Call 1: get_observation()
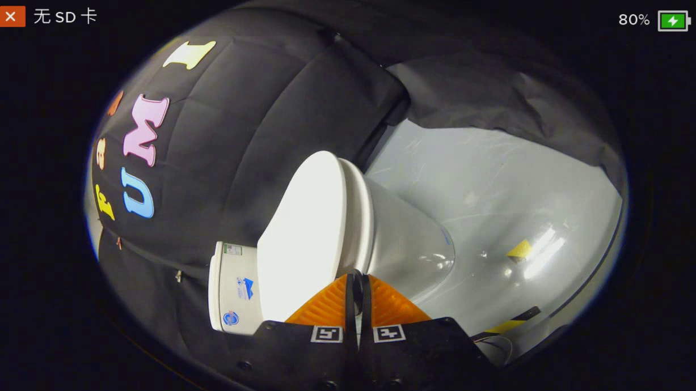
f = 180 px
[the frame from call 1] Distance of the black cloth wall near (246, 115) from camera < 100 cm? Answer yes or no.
yes

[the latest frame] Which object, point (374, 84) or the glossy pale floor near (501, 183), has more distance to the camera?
point (374, 84)

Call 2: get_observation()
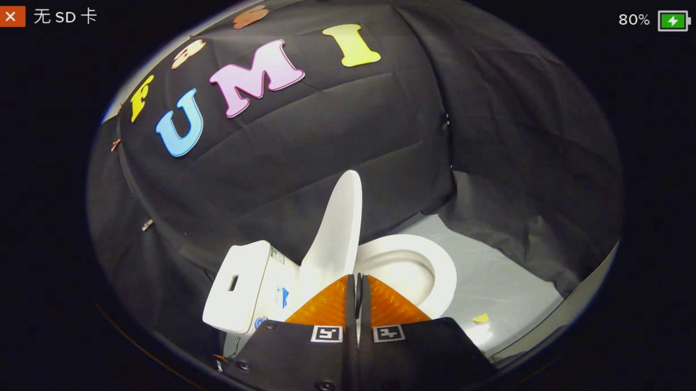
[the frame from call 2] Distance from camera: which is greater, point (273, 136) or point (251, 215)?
point (251, 215)

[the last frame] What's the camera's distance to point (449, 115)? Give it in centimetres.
~69.0 cm

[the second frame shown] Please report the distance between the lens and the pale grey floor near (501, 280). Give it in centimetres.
~53.8 cm

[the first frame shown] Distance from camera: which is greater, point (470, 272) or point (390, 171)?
point (390, 171)

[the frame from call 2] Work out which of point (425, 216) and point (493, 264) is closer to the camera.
point (493, 264)

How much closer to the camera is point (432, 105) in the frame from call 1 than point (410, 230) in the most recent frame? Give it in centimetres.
53.6 cm

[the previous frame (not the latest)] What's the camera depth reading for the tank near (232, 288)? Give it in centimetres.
~38.2 cm

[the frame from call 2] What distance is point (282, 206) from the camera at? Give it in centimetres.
~86.7 cm

